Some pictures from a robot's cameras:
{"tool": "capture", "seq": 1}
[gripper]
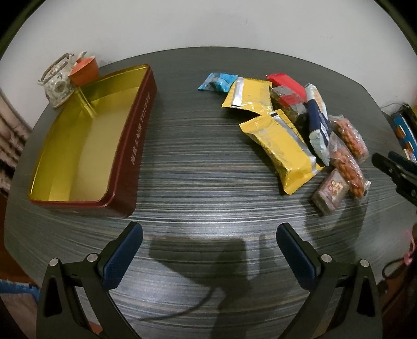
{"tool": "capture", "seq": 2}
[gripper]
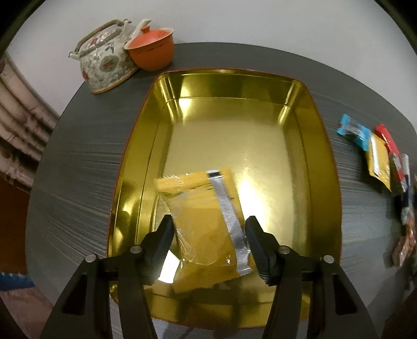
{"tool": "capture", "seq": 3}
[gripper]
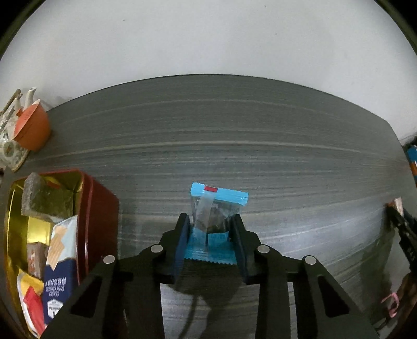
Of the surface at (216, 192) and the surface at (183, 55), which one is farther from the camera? surface at (183, 55)
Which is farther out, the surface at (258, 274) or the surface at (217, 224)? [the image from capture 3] surface at (217, 224)
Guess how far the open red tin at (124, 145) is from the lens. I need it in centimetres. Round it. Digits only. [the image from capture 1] 14
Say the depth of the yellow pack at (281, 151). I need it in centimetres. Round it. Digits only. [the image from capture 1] 17
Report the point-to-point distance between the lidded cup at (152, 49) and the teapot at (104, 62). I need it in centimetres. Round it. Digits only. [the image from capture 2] 10
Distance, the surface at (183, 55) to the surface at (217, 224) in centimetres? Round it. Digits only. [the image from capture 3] 25
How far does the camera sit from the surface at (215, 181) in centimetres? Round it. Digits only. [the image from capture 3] 15
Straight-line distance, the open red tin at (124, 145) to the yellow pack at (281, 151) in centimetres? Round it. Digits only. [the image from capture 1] 17
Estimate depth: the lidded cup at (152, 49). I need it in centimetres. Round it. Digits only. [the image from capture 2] 19
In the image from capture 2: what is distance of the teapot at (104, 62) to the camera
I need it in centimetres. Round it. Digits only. 19
